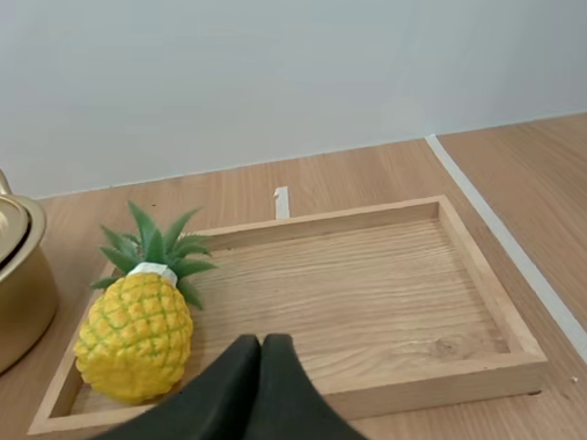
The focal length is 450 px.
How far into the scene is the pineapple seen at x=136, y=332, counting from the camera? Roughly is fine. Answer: around 0.22 metres
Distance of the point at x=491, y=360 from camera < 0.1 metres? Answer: no
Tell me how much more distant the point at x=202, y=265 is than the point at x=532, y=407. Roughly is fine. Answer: around 0.07 metres
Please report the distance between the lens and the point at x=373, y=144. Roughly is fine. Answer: around 0.48 metres
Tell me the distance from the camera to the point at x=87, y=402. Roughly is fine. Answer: around 0.26 metres
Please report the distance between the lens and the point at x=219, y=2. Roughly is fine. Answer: around 0.40 metres
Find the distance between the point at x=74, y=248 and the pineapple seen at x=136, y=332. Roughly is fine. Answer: around 0.22 metres
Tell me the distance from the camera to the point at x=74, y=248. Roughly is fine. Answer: around 0.41 metres
